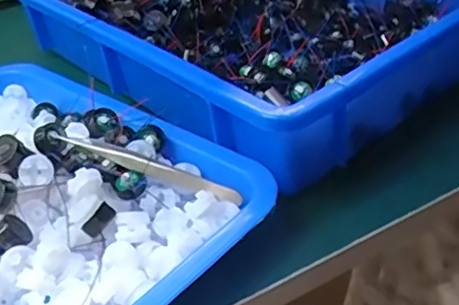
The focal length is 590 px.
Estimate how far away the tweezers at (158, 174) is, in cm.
38.0
